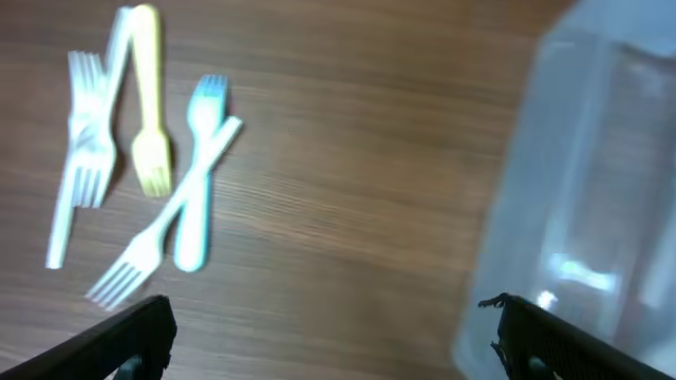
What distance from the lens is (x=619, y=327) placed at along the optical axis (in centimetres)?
26.8

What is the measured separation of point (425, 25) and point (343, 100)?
0.319ft

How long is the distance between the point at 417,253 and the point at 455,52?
17.3 cm

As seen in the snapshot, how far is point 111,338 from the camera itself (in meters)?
0.07

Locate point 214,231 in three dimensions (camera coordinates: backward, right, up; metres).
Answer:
(-0.270, -0.097, -0.032)

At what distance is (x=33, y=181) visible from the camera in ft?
0.89

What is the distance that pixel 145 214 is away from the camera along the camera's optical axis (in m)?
0.27

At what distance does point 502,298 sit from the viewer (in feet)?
0.88

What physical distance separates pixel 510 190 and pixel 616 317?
12.9 centimetres

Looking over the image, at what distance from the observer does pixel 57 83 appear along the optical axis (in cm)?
28.0

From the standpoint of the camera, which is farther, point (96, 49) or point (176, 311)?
point (96, 49)

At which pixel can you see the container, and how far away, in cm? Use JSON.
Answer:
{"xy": [592, 181], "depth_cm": 28.1}

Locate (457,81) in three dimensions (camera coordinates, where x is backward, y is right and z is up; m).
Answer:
(-0.288, 0.100, 0.092)

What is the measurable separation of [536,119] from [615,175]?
3.14 inches

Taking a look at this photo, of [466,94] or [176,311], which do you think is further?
[466,94]

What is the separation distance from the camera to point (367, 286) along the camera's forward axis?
0.879 ft

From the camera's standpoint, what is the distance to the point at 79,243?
267 millimetres
